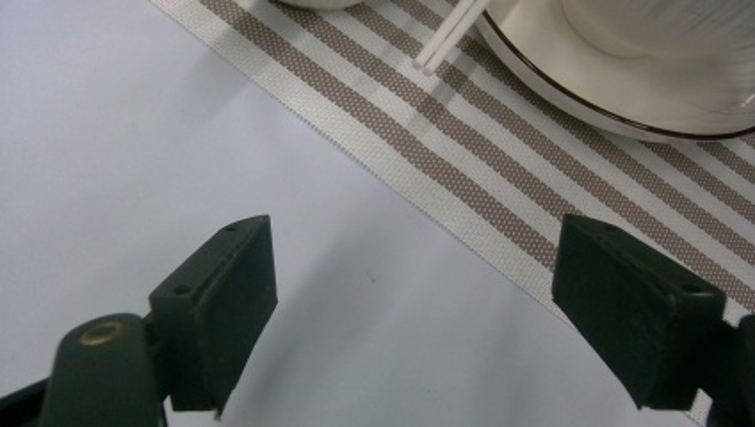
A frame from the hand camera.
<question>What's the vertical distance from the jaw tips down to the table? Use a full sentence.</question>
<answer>To bring its tips level with the table, the hand must descend 4 centimeters.</answer>
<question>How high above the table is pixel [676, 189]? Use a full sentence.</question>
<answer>Relative to the table, the height of pixel [676, 189] is 0 centimeters.</answer>
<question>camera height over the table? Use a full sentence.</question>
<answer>The lens's height over the table is 14 centimeters.</answer>
